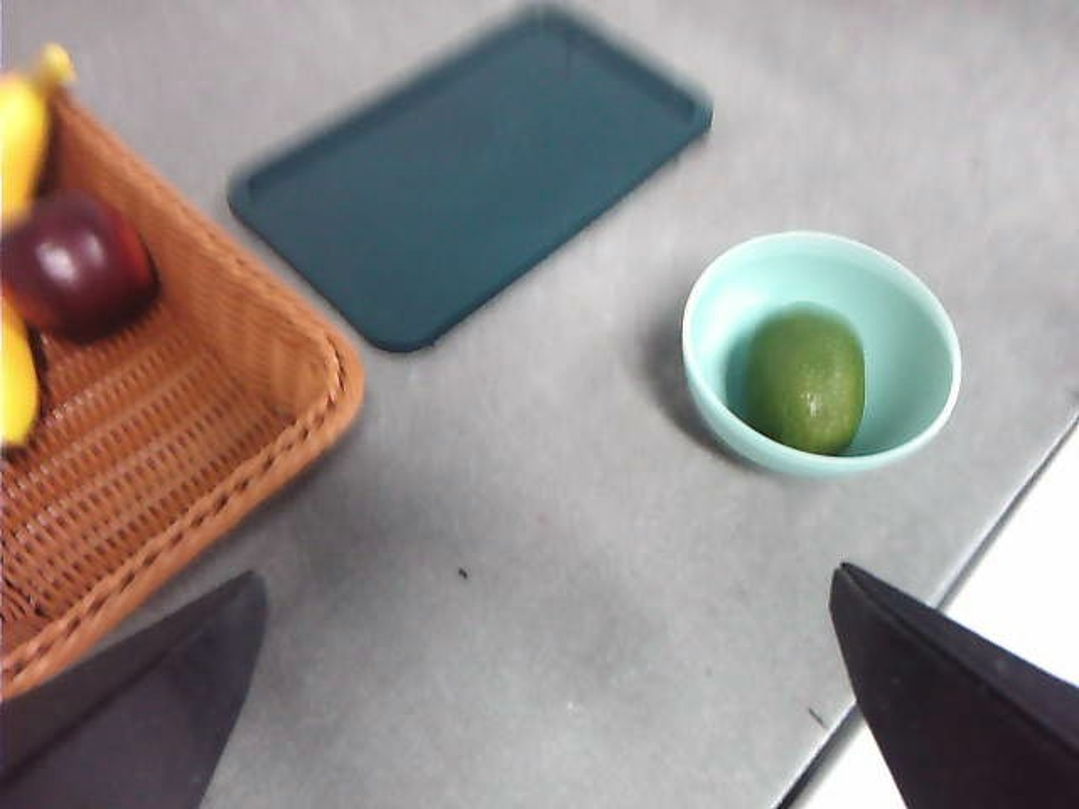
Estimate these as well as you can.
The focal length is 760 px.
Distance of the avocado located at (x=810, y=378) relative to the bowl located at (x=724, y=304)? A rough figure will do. 78 millimetres
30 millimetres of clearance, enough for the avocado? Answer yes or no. no
